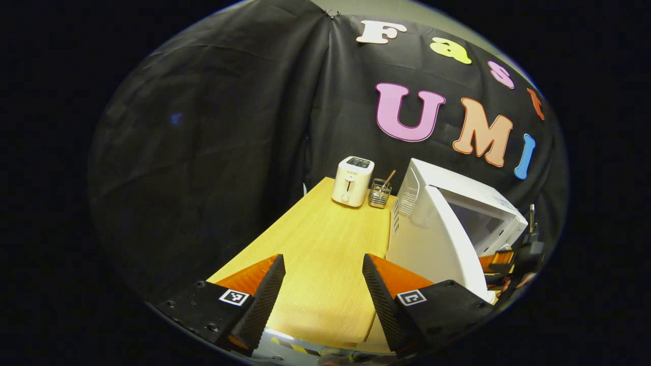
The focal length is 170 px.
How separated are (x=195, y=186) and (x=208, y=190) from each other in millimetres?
47

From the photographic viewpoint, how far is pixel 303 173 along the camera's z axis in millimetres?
899

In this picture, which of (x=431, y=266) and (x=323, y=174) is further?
(x=323, y=174)

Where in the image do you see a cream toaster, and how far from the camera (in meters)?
(352, 180), 0.551 meters

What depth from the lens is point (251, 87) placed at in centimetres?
37.5

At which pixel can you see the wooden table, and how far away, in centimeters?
[326, 243], 40.9 centimeters

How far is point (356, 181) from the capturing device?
0.552 meters

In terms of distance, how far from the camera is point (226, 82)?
29.7 centimetres

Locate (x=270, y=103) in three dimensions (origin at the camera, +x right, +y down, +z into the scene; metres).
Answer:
(-0.186, -0.322, 0.466)

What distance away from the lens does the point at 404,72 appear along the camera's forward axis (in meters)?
0.505

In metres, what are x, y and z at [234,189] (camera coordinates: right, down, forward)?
(-0.285, 0.010, 0.456)

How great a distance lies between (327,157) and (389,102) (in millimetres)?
444

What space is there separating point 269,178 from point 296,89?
0.464 meters

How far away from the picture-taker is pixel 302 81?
593mm

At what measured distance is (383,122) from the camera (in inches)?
26.47

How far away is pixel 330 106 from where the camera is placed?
0.713m

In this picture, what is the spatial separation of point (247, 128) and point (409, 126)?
2.153 feet

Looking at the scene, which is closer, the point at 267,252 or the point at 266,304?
the point at 266,304

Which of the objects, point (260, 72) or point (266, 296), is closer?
point (266, 296)

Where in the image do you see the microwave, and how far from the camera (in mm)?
[447,223], 169 mm
